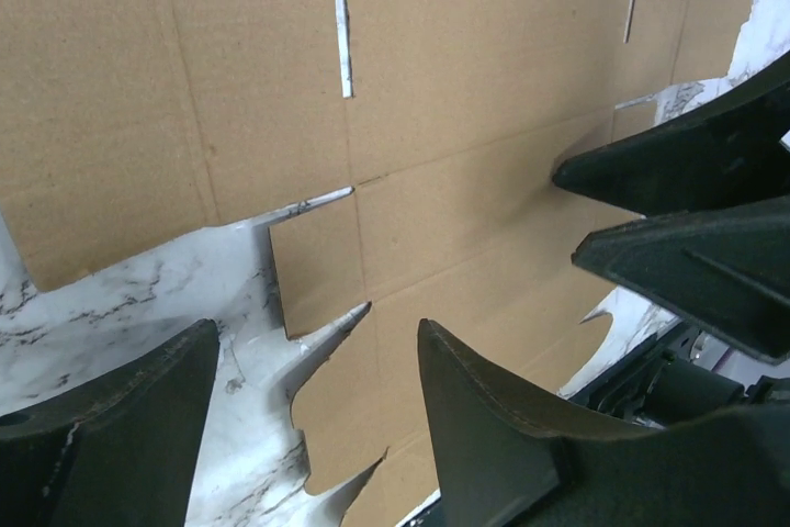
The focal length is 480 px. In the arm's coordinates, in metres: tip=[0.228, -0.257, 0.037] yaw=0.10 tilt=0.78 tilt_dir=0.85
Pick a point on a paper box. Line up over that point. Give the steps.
Paper box: at (484, 132)
Going straight down, the gripper lands at: (279, 304)
Gap right in the image ≈ 0.100 m
Gap up in the image ≈ 0.053 m
Image right, in the arm's axes = (cos(yaw), sin(yaw)) = (cos(0.10), sin(0.10)) = (0.995, 0.100)
Image up, in the arm's axes = (-sin(yaw), cos(yaw)) = (-0.100, 0.995)
Move = gap right * image right + gap up * image up = 0.100 * (0.995, 0.100) + 0.053 * (-0.100, 0.995) = (0.094, 0.063) m
Goal = tip + move = (0.228, -0.257) + (0.094, 0.063) = (0.322, -0.194) m
Distance to move = sqrt(0.094^2 + 0.063^2) = 0.113 m
Already lined up (within 0.02 m)? 0.113 >= 0.02, so no
